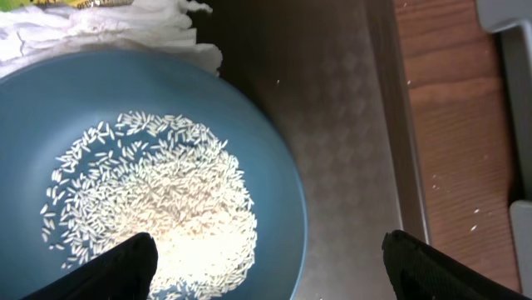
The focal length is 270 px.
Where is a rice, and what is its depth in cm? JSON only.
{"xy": [161, 187], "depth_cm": 18.9}
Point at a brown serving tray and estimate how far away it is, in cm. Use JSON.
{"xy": [312, 62], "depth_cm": 20.8}
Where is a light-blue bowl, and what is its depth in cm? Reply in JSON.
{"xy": [72, 91], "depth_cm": 16.0}
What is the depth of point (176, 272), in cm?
19.4
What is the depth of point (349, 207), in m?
0.219
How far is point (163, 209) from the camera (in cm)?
19.0
